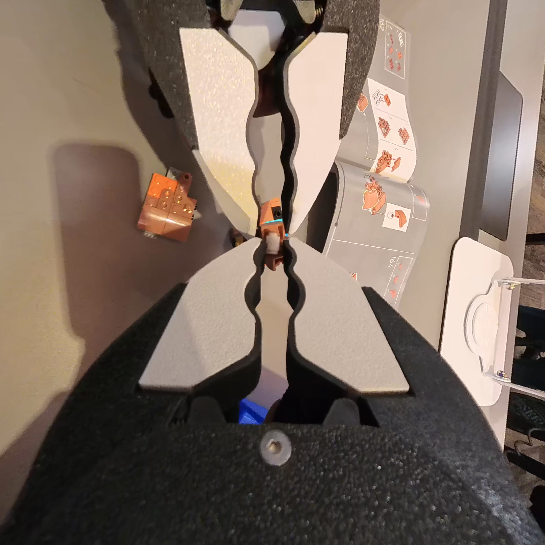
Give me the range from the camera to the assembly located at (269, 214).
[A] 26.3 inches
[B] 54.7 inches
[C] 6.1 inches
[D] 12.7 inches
[C]
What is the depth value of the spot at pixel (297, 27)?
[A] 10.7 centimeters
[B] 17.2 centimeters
[A]
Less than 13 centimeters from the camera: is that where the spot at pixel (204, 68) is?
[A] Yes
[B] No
[A]
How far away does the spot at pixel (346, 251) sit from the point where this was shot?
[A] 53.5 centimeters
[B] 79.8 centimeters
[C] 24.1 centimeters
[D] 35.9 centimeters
[C]
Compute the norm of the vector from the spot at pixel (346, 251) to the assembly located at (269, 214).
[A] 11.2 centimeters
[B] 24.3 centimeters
[A]
